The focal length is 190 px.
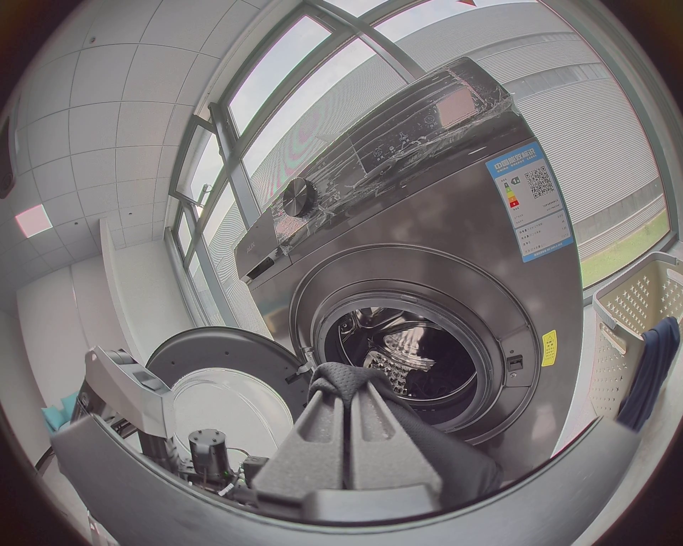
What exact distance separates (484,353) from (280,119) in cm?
175.1

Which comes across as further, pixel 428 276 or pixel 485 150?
pixel 428 276

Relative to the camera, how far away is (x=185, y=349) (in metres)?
0.288

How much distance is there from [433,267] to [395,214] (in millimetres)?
77

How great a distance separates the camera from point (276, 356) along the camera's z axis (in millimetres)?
353

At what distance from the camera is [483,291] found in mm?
179

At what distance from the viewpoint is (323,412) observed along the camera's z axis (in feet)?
0.200

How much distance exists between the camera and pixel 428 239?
7.67 inches

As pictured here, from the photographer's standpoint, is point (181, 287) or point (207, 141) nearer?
point (207, 141)

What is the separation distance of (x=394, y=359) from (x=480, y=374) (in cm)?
43.4

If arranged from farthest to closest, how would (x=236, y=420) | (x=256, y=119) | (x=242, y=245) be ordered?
(x=256, y=119), (x=242, y=245), (x=236, y=420)

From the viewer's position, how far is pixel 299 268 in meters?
0.313

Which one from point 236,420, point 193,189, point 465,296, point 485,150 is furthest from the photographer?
point 193,189

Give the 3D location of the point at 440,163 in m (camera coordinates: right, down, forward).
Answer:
(0.100, -0.112, 0.160)

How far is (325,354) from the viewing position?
0.357 metres

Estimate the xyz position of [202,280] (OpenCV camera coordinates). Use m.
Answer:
(-2.343, 0.135, 2.630)

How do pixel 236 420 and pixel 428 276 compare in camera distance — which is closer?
pixel 428 276

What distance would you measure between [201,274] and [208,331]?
10.086 ft

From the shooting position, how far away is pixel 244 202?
1.386 m

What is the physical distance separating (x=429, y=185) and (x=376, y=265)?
4.69 inches

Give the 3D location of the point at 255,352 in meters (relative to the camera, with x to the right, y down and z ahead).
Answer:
(-0.178, 0.164, 0.339)

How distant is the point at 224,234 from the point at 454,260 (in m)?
2.350

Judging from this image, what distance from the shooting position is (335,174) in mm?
224
